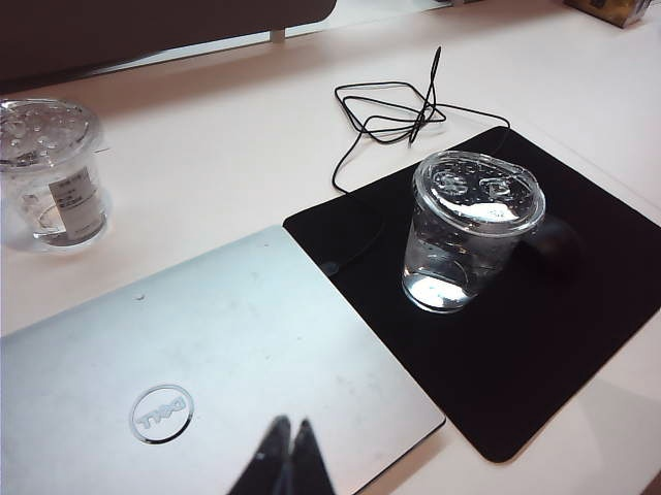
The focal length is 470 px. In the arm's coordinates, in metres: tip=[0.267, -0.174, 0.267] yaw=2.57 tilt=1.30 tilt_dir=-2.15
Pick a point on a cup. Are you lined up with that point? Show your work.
Cup: at (470, 232)
Spot straight below the gripper: below the image
Offset right in the image ~ 0.104 m
Offset up in the image ~ 0.201 m
Image right, in the arm's axes = (cos(yaw), sin(yaw)) = (cos(2.57), sin(2.57)) = (-0.841, 0.541)
Image up, in the arm's axes = (-sin(yaw), cos(yaw)) = (-0.541, -0.841)
Move = offset right * image right + offset up * image up = 0.104 * (-0.841, 0.541) + 0.201 * (-0.541, -0.841) = (-0.196, -0.113) m
Target = tip + move = (0.267, -0.174) + (-0.196, -0.113) = (0.071, -0.287) m
Length of the move = sqrt((-0.196)**2 + (-0.113)**2) = 0.226 m
Lined up (within 0.02 m)? 0.226 >= 0.02, so no
